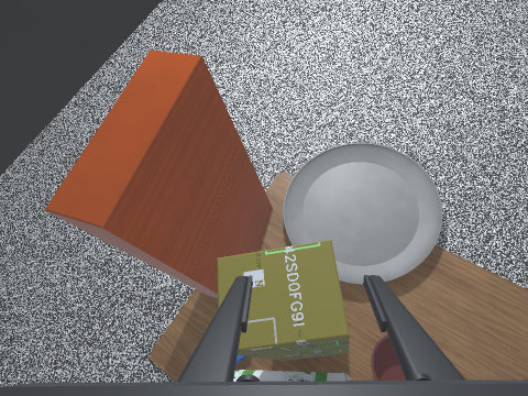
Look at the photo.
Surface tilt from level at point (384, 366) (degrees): 0 deg
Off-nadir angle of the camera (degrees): 30 deg
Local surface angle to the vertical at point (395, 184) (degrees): 90 deg
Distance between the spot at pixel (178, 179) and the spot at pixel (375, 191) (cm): 27.3cm
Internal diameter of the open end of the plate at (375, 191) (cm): 18.7cm
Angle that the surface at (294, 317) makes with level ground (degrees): 0 deg
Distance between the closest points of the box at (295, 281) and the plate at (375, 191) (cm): 2.2cm
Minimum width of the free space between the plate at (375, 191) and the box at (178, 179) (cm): 1.7cm
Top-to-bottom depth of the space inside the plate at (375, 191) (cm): 1.2cm
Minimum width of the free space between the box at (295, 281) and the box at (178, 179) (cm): 5.2cm
